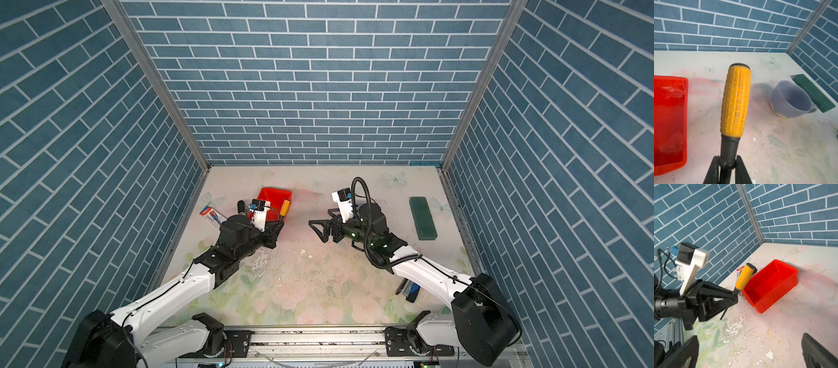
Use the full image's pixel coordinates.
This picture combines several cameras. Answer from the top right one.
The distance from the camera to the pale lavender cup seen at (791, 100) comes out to 411 millimetres.
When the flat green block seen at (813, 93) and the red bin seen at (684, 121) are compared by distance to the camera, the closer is the red bin.
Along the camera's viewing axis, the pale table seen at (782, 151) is 311 millimetres out.
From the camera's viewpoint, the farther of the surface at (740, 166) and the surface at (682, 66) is the surface at (682, 66).
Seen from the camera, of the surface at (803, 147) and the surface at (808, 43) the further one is the surface at (808, 43).
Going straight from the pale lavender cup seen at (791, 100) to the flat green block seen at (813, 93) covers 193 millimetres.
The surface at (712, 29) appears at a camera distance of 441 millimetres.
